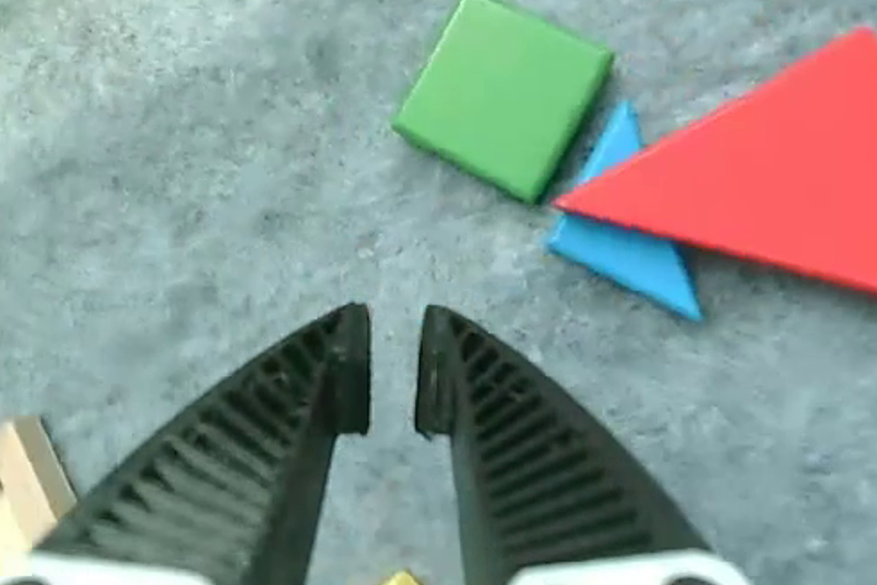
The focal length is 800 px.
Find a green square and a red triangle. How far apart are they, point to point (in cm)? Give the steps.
Green square: at (505, 93), depth ≈ 17.0 cm
Red triangle: at (795, 188), depth ≈ 15.1 cm
Gap in the image plane ≈ 5.6 cm
Depth gap = 17.0 − 15.1 = 1.9 cm
Total distance = √(gap in the image plane² + depth gap²) = √(5.6² + 1.9²) = 5.9 cm
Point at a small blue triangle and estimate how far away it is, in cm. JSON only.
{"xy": [628, 234], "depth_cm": 16.1}
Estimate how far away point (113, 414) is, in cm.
19.8
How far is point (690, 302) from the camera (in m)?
0.157
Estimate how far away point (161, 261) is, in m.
0.197
